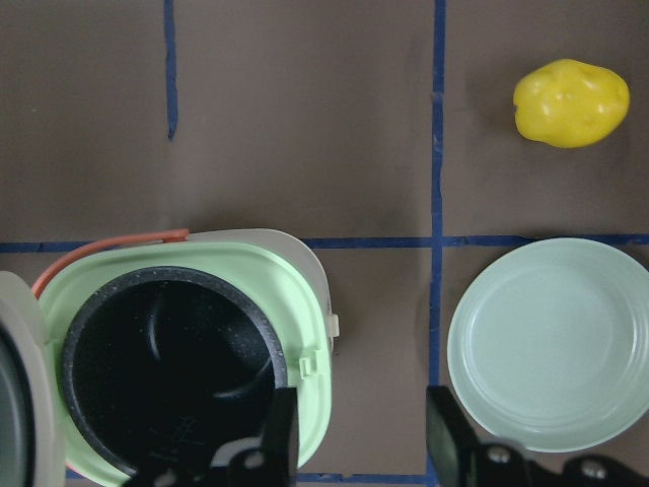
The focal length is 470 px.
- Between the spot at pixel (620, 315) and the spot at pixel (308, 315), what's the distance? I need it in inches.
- 12.5 inches
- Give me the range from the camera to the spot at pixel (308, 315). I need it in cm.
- 27.9 centimeters
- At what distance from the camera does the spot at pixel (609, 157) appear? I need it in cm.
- 42.3 centimeters
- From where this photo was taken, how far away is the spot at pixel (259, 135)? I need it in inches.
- 17.2 inches
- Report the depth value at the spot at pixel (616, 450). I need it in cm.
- 45.6 centimeters
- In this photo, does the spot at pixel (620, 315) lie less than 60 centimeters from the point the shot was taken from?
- yes
